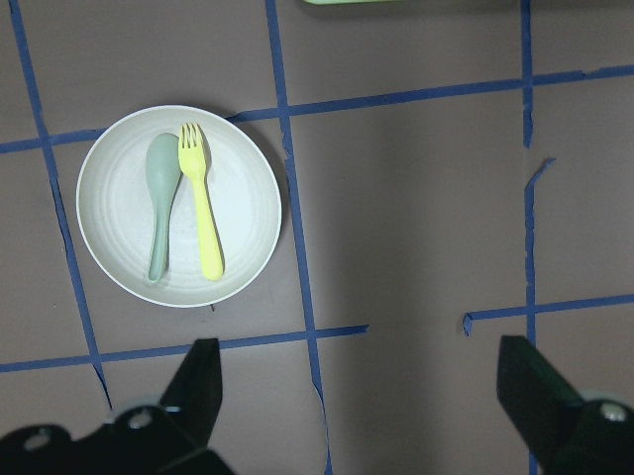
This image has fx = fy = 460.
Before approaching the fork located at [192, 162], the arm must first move 147 millimetres to the left and 48 millimetres up.
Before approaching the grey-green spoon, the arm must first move 177 millimetres to the left and 38 millimetres up.
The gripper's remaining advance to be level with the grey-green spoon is 306 millimetres.
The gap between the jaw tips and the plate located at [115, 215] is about 390 millimetres.
